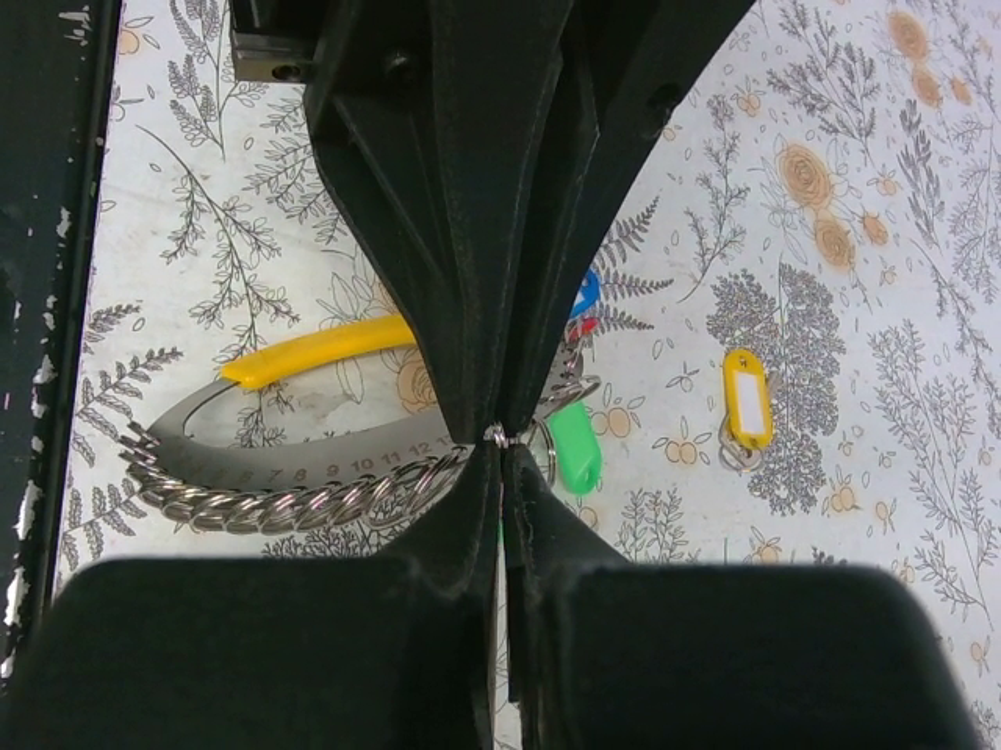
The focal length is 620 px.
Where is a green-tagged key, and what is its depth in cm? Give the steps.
Position in the image: (579, 452)
Endpoints: (557, 453), (598, 444)
Size in pixels = √((598 − 557)² + (453 − 444)²) = 42 px
Physical size ≈ 1.7 cm
Depth = focal length × physical size / size in pixels = 620 × 1.7 / 42 = 25.1 cm
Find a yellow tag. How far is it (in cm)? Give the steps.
Position in the image: (745, 386)
Endpoints: (741, 351), (753, 449)
Size in pixels = √((753 − 741)² + (449 − 351)²) = 99 px
Physical size ≈ 4.8 cm
Depth = focal length × physical size / size in pixels = 620 × 4.8 / 99 = 30.1 cm
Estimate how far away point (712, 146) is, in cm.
31.9
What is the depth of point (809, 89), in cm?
36.1
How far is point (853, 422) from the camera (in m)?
0.311
